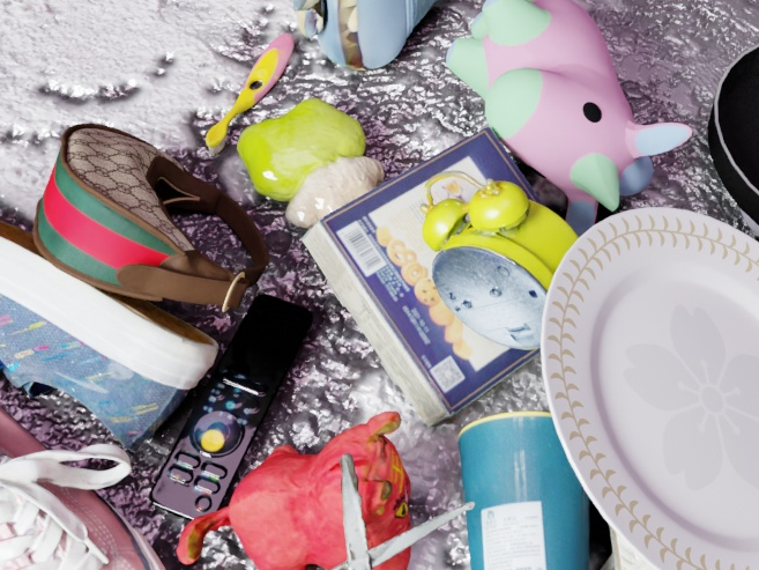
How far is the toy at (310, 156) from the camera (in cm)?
73.5
